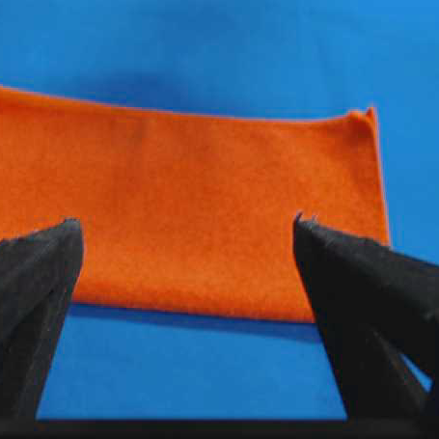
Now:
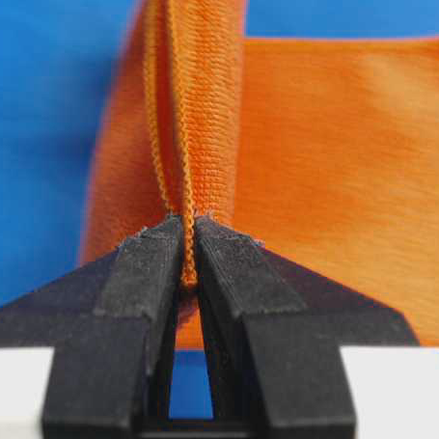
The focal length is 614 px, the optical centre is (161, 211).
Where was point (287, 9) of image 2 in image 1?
[192, 91]
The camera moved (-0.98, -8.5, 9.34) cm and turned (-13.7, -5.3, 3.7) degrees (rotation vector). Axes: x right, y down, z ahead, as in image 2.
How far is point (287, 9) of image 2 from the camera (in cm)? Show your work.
In image 1: (192, 91)
Lens distortion: small
With the camera's turn undone = (192, 91) rotated by (13.7, 5.3, -3.7) degrees = (241, -78)
Shift in y = -78 - 9 = -87 px
Pixels from centre = -78 - 211 = -289 px
Depth = (focal length * move down - pixels from centre * move ahead) / shift = (614 * (-8.5) - (-289) * 9.34) / (-87) = (-5219 - (-2699.26)) / (-87) = -2519.74 / (-87) = 29.0 cm
